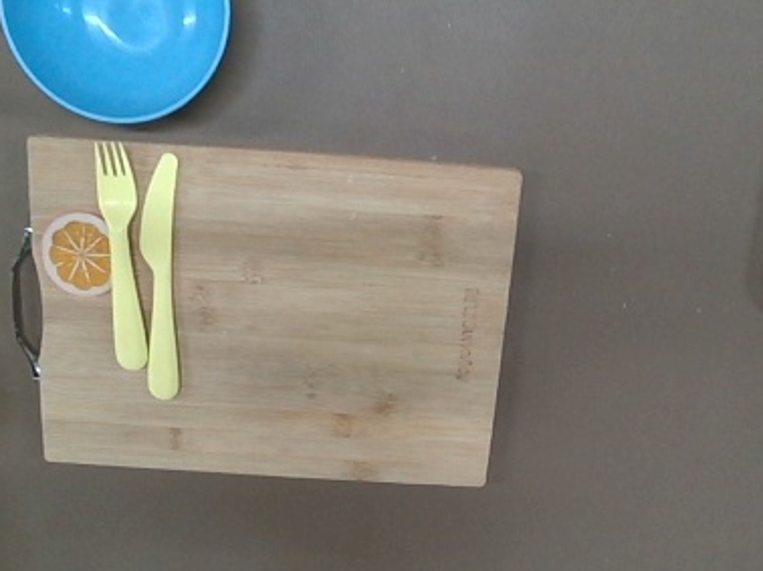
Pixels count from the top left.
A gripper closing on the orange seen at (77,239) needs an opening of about 5 cm.
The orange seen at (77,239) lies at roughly 52 cm from the camera.
